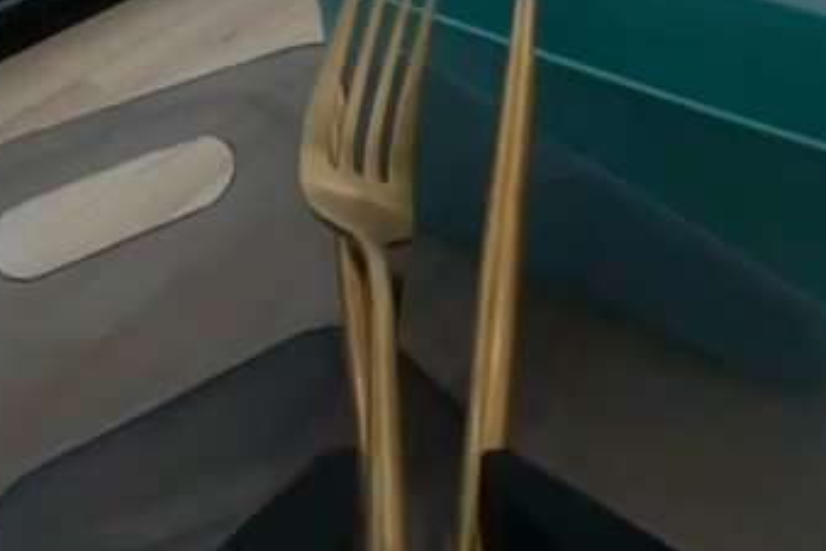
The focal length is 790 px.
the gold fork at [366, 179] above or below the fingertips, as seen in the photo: Above.
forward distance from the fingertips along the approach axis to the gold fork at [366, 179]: 0.059 meters.
